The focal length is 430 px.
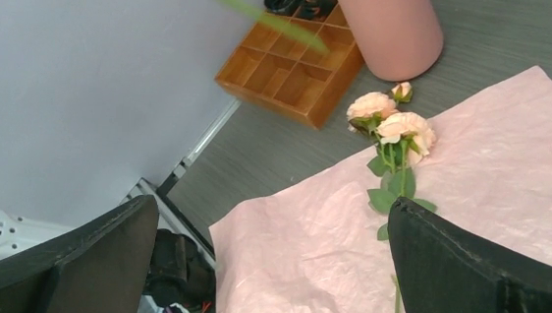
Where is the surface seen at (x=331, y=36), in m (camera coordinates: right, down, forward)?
(0.100, -0.214, 0.760)

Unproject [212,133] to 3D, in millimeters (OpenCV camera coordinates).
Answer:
(-125, -46, 846)

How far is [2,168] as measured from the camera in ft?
2.313

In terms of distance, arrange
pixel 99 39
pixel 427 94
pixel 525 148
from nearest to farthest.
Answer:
pixel 525 148
pixel 427 94
pixel 99 39

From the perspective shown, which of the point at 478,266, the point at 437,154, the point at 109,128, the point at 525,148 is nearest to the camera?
the point at 478,266

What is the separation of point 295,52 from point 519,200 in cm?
47.3

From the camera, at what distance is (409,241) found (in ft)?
0.415

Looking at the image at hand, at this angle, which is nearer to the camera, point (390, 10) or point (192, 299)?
point (390, 10)

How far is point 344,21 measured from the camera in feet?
2.485

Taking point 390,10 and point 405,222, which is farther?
point 390,10

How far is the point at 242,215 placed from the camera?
68.1 cm

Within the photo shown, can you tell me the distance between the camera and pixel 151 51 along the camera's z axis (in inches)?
30.62

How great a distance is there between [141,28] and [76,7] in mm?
112

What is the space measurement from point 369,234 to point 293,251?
114 mm

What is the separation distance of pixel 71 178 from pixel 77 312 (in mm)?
772

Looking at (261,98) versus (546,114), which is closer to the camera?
(546,114)

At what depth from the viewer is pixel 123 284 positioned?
119 millimetres

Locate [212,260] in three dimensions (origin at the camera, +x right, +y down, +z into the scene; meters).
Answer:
(-0.102, 0.167, 0.686)

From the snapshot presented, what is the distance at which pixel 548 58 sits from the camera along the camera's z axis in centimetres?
56.0

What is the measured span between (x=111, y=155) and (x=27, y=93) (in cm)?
18.9

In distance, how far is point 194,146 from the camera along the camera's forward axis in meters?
0.881

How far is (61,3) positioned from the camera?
65.4 cm

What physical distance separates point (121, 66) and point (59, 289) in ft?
2.402
